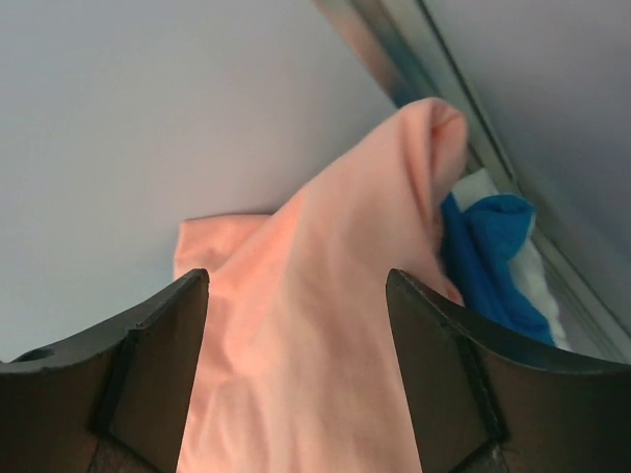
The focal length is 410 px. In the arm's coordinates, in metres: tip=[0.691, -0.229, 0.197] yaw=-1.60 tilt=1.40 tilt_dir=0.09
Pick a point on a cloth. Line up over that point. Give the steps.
Cloth: at (299, 390)
Spot straight below the gripper: (347, 304)
Gap right in the image: about -0.029 m
Gap up in the image: about -0.032 m
Image right, in the arm's axes = (cos(yaw), sin(yaw)) = (cos(-1.60), sin(-1.60)) = (-0.029, -1.000)
Image up, in the arm's axes = (-sin(yaw), cos(yaw)) = (1.000, -0.029)
Move = gap right * image right + gap up * image up = -0.029 * (-0.029, -1.000) + (-0.032) * (1.000, -0.029) = (-0.031, 0.030) m
Target = tip + move = (0.691, -0.229) + (-0.031, 0.030) = (0.660, -0.199) m
Length of the move = sqrt((-0.031)^2 + 0.030^2) = 0.043 m
Lined up before moving (within 0.02 m)? 0.043 >= 0.02, so no
